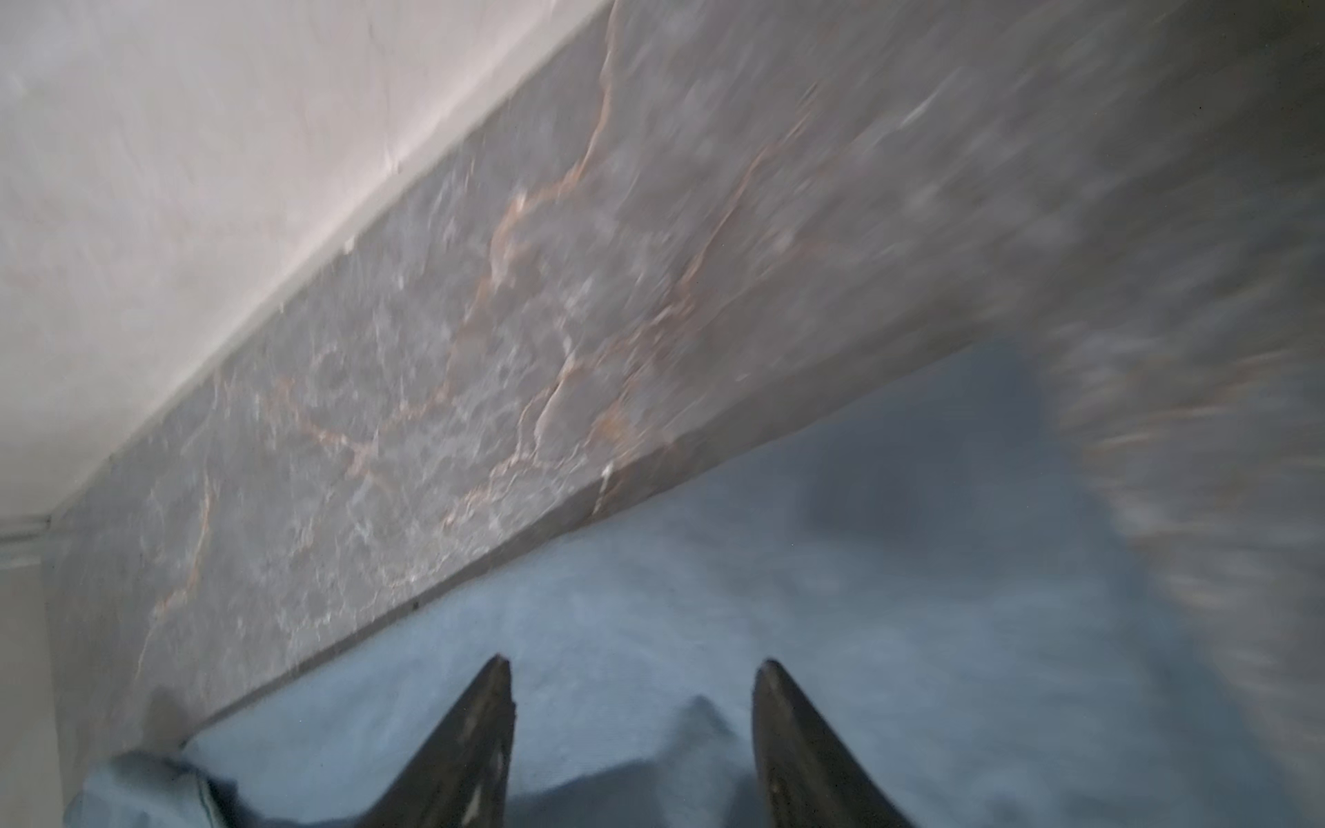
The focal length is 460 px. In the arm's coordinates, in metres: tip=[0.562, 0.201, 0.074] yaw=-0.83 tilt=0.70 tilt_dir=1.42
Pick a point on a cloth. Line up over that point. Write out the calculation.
Cloth: pixel (904, 553)
Where the gripper would land: (716, 594)
Offset right in the image: about 0.052 m
Offset up in the image: about 0.017 m
Image right, in the arm's axes = (cos(yaw), sin(yaw)) = (cos(-0.83), sin(-0.83)) = (0.675, -0.738)
Image up, in the arm's axes = (-sin(yaw), cos(yaw)) = (0.738, 0.675)
Move = offset right * image right + offset up * image up = 0.052 * (0.675, -0.738) + 0.017 * (0.738, 0.675) = (0.048, -0.027) m
New position = tip + move = (0.562, 0.201) + (0.048, -0.027) = (0.610, 0.174) m
Distance to move = sqrt(0.048^2 + (-0.027)^2) = 0.055 m
Lined up before the move (within 0.02 m)? 0.055 >= 0.02, so no
